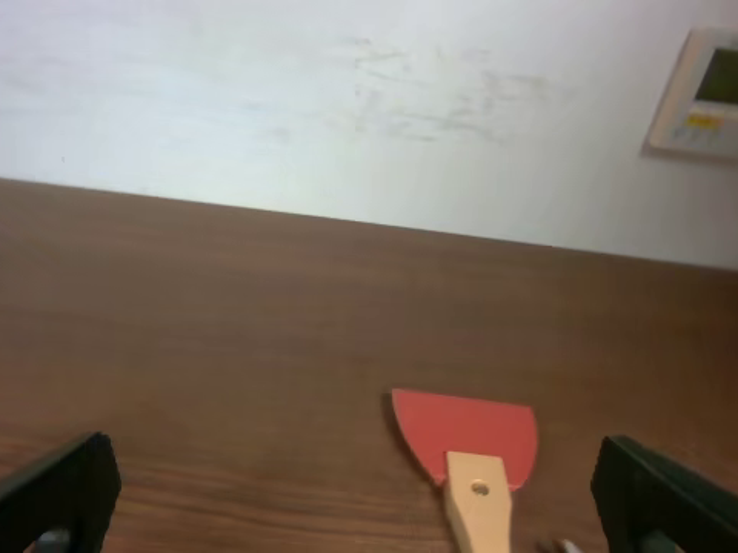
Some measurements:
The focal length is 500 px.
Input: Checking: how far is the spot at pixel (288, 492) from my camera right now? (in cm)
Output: 28.4 cm.
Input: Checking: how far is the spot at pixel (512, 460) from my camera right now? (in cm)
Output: 31.0 cm.
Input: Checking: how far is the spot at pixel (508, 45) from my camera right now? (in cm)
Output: 53.5 cm.
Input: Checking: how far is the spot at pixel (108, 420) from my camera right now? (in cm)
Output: 30.9 cm.
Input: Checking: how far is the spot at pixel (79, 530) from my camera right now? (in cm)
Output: 8.1 cm.
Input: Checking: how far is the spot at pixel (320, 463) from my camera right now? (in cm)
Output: 30.5 cm.
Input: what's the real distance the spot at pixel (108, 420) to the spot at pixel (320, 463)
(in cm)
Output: Close to 13.8 cm.
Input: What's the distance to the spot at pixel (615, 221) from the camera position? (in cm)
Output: Depth: 63.6 cm.
